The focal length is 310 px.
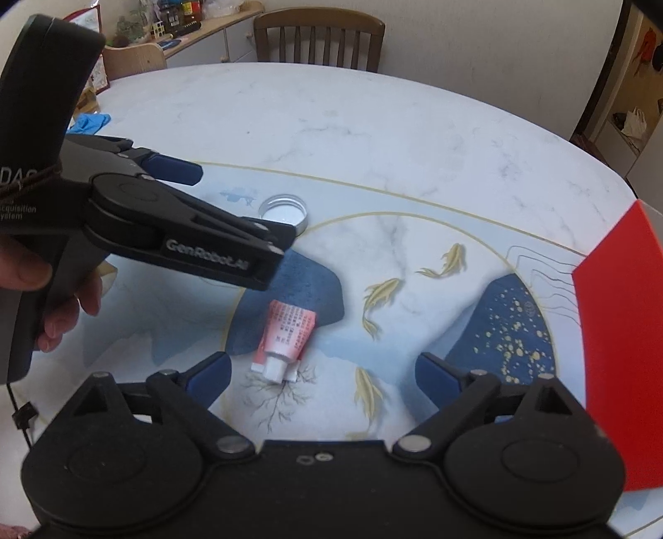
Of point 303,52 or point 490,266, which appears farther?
point 303,52

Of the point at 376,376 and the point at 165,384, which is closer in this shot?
the point at 165,384

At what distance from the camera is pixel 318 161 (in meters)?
0.294

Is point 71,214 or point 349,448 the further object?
point 71,214

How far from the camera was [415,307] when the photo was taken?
21.3 cm

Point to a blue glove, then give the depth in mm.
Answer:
(89, 122), 363 mm

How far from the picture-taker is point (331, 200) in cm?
26.5

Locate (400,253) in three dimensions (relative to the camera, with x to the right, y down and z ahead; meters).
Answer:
(0.059, -0.024, 0.237)

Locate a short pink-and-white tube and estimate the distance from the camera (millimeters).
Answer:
[286, 339], 171 millimeters

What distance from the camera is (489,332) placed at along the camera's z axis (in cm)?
20.3

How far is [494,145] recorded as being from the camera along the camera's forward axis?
13.13 inches

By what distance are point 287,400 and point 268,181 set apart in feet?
0.646

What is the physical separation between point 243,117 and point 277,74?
0.158m

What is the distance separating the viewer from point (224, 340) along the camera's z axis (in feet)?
0.646

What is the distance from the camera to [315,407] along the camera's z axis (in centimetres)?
17.6

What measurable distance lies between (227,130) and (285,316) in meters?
0.270

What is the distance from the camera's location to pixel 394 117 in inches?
13.75

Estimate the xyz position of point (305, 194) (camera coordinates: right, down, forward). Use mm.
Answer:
(-18, -79, 268)

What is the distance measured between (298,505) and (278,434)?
0.454ft
